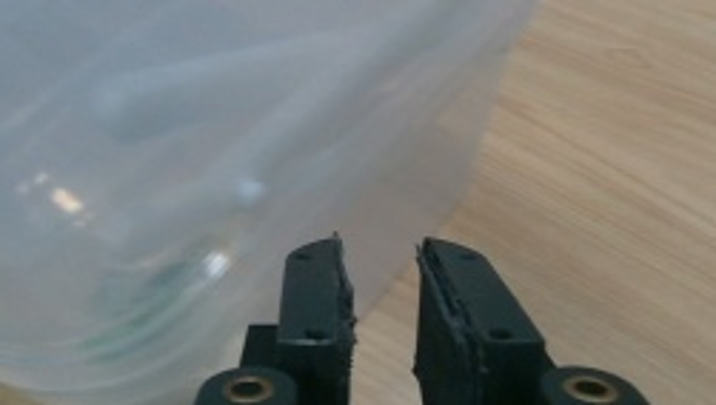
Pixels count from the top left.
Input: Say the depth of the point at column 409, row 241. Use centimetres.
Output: 23.3 centimetres
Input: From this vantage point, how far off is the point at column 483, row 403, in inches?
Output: 3.0 inches
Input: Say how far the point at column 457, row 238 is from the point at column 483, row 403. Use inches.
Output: 6.7 inches
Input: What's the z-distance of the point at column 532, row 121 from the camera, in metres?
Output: 0.279 metres
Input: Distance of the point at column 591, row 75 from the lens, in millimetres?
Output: 295 millimetres
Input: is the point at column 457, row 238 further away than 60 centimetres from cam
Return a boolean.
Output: false
